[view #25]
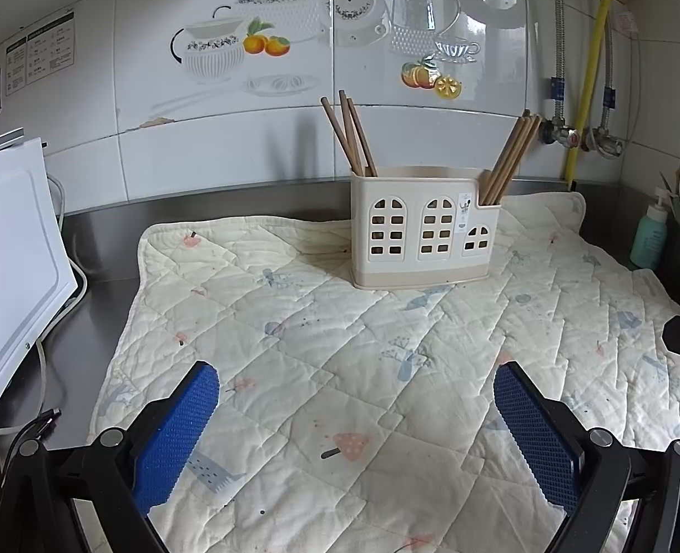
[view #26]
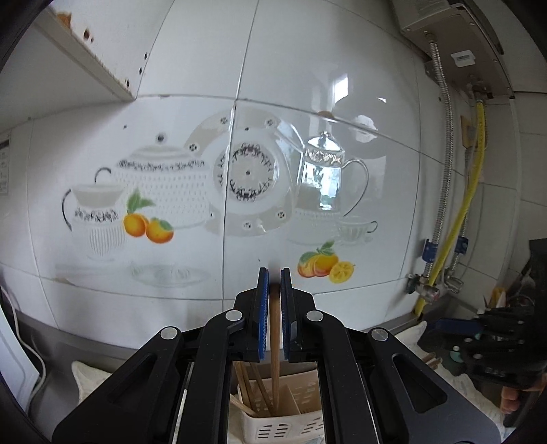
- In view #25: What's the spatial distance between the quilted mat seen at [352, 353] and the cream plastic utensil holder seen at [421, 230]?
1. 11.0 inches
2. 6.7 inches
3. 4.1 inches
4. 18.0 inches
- 2
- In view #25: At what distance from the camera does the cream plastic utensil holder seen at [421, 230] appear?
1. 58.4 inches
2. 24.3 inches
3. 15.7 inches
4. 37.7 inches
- 3
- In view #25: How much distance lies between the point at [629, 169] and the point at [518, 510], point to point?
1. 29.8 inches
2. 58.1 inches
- 1
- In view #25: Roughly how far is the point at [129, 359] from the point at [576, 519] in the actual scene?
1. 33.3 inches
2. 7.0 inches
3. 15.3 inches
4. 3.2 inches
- 3
